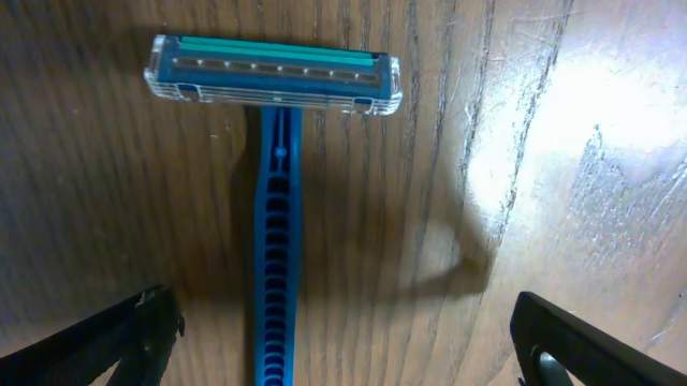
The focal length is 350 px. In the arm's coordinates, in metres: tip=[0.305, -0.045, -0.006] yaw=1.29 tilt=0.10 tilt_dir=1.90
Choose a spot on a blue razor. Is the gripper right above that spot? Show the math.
Blue razor: pixel (276, 267)
Spot straight below the gripper: (337, 300)
Error right in the image ~ -0.016 m
Error up in the image ~ 0.017 m
Image right, in the arm's axes = (cos(yaw), sin(yaw)) = (cos(1.29), sin(1.29)) = (0.277, 0.961)
Image up, in the arm's axes = (-sin(yaw), cos(yaw)) = (-0.961, 0.277)
Move = error right * image right + error up * image up = -0.016 * (0.277, 0.961) + 0.017 * (-0.961, 0.277) = (-0.021, -0.011) m
Goal = tip + move = (0.305, -0.045) + (-0.021, -0.011) = (0.284, -0.056) m
Distance to move = sqrt((-0.021)**2 + (-0.011)**2) = 0.024 m
Lined up (within 0.02 m)? 0.024 >= 0.02, so no
